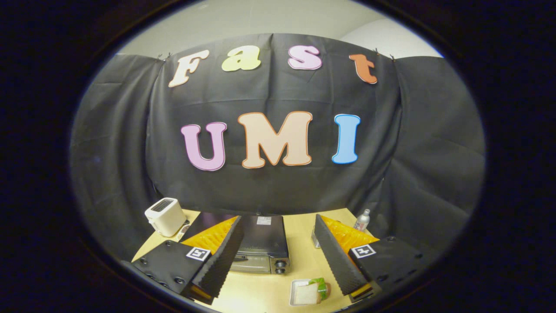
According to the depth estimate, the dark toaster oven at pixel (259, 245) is 33.7 centimeters from the camera.
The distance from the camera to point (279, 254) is 30.5 centimeters.
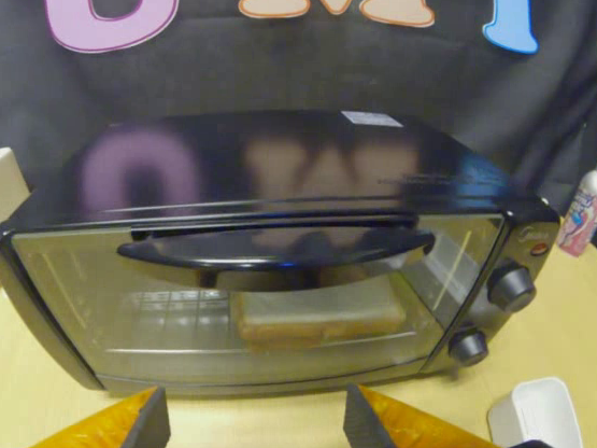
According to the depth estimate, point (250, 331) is 19.6 centimeters from the camera.
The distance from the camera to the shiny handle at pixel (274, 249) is 14.0 centimeters.
